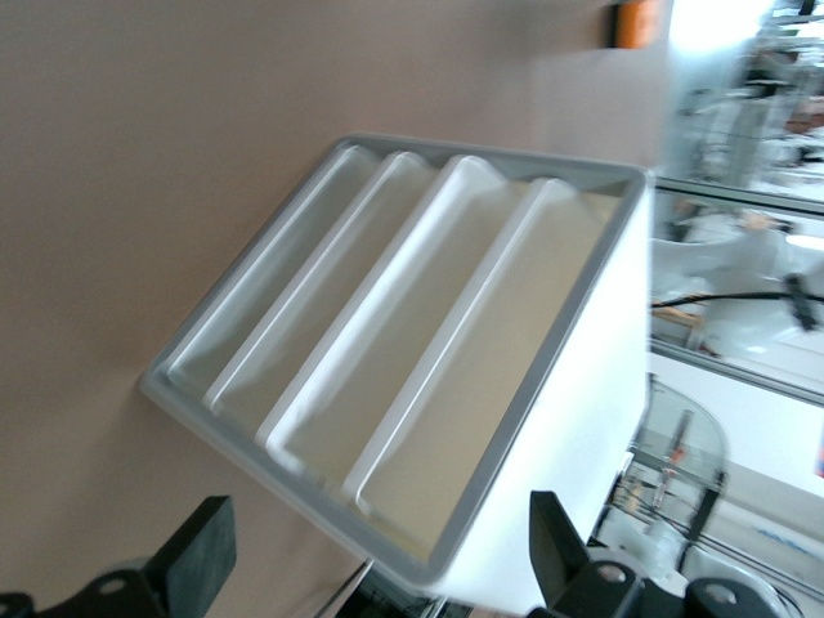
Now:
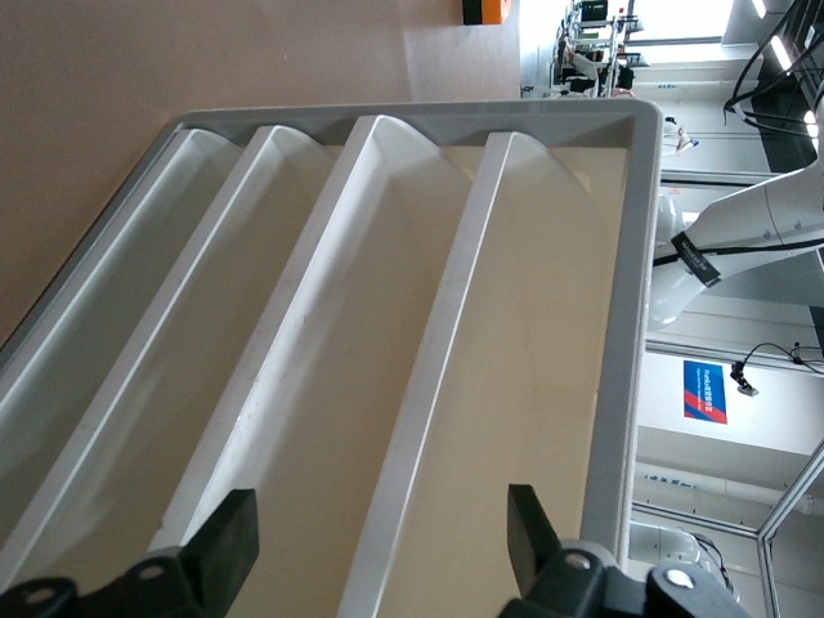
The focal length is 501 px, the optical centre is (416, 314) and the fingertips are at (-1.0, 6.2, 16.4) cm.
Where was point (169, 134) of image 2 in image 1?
[333, 150]
